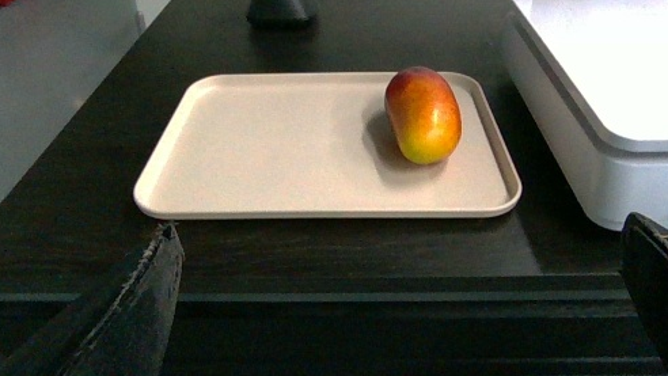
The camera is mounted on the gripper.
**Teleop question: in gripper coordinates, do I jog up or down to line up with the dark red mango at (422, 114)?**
down

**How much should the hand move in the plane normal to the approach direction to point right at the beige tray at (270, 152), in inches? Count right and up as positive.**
-3.0, -8.3

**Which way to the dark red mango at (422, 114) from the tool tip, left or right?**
right

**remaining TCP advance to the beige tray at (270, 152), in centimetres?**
32.5

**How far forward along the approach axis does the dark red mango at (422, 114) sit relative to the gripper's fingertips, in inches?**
12.0

